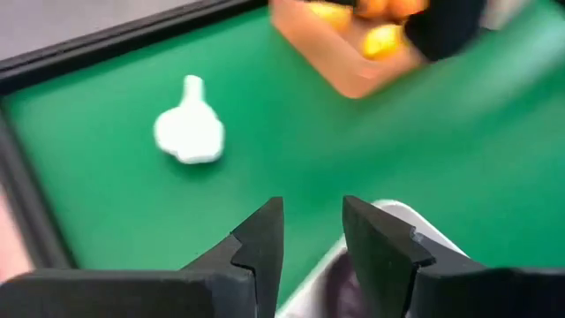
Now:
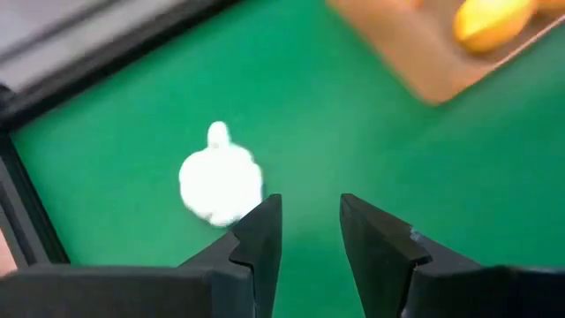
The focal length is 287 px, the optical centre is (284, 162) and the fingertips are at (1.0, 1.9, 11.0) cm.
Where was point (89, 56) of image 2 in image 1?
[84, 43]
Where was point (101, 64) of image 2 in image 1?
[93, 50]
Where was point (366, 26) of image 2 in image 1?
[304, 48]
